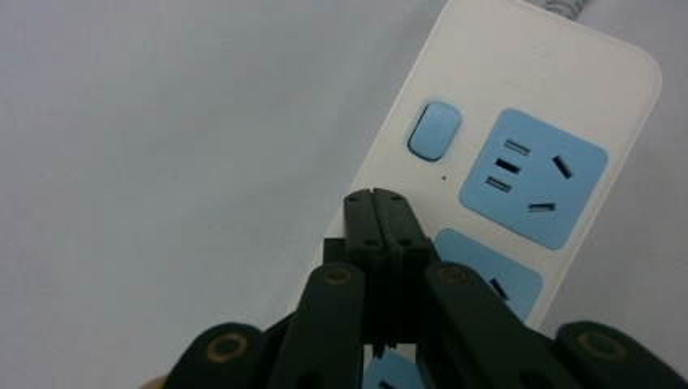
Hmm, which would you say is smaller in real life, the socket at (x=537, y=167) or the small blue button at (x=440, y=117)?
the small blue button
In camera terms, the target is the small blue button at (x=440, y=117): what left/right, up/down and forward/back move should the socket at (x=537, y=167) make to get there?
29mm to the left, 16mm up, 3mm forward
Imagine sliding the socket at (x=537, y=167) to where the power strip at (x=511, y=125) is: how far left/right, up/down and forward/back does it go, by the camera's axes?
7mm to the left, 13mm up, 2mm forward
